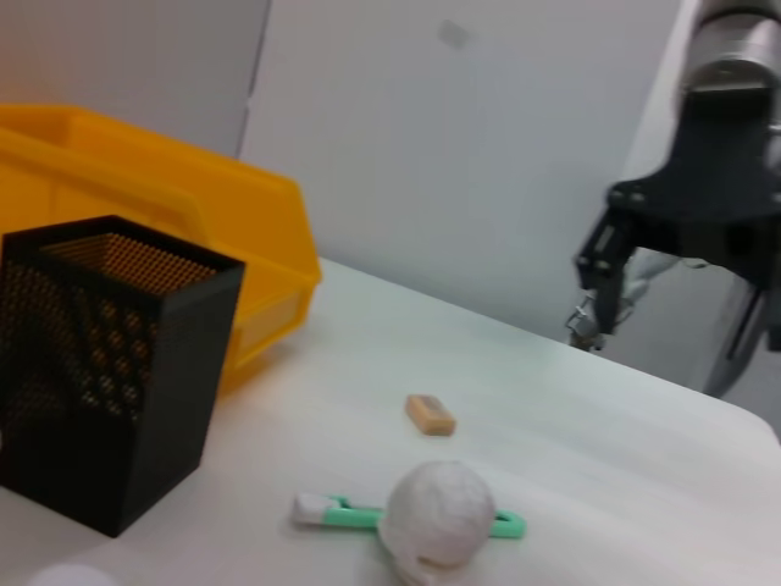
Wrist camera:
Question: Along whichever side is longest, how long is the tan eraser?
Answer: 0.034 m

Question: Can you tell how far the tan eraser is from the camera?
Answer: 0.482 m

